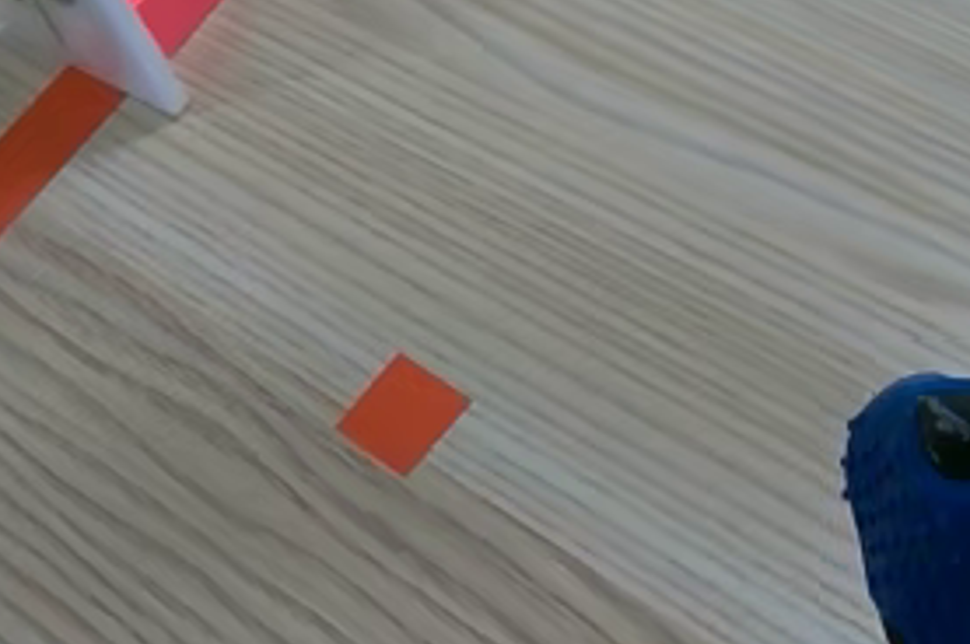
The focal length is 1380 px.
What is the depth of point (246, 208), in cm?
30.1
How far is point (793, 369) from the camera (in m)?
0.262
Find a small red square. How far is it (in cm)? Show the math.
Position in the image: (407, 404)
Edge pixels: (370, 453), (435, 375)
Size in the image = sqrt((435 - 370)^2 + (453 - 375)^2) = 102 px
Physical size ≈ 2.0 cm
Distance = focal length * physical size / size in the image = 1380 * 2.0 / 102 = 27.1 cm
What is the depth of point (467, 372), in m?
0.274
